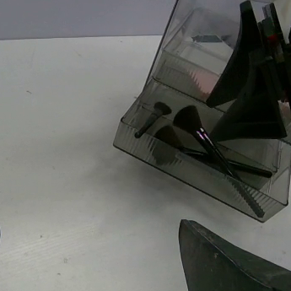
From the fingertips, the distance to the drawer located at (173, 166) comes to 33.3cm.
